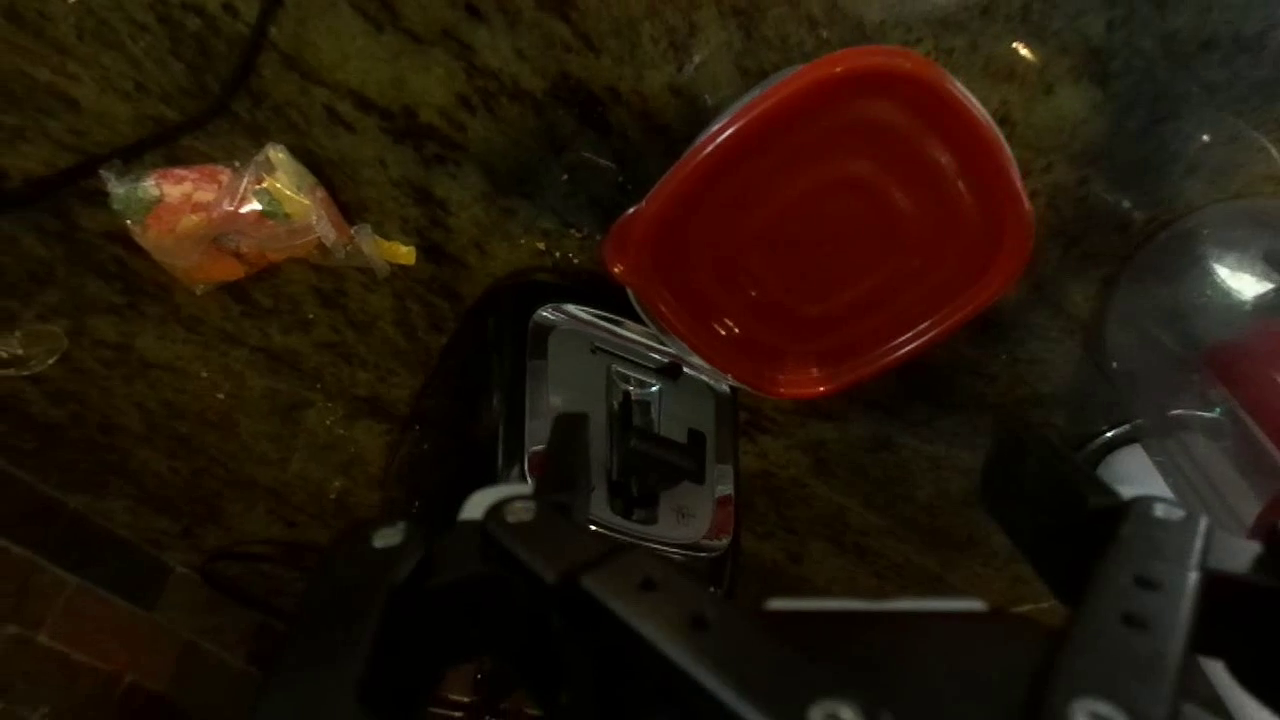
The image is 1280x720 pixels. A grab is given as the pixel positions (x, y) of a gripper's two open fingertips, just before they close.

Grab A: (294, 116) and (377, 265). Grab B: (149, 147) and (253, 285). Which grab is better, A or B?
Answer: B

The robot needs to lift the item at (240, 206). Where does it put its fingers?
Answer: [[213, 157], [294, 261]]

